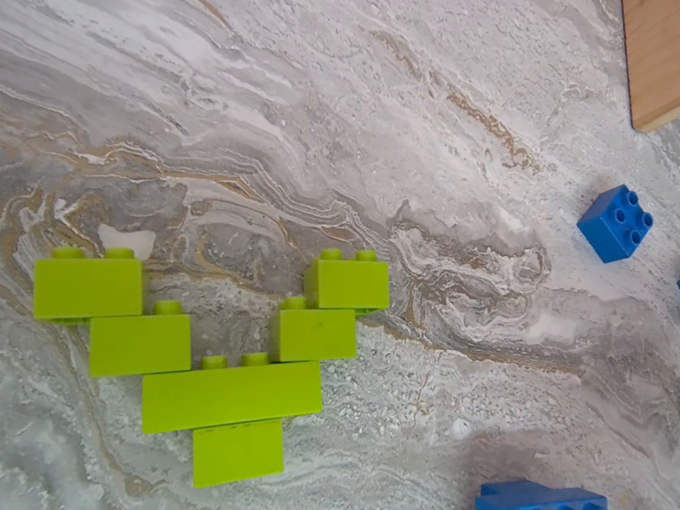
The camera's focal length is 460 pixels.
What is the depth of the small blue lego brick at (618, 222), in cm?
26.7
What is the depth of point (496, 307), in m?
0.26
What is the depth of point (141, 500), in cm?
18.3
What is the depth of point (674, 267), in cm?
32.1
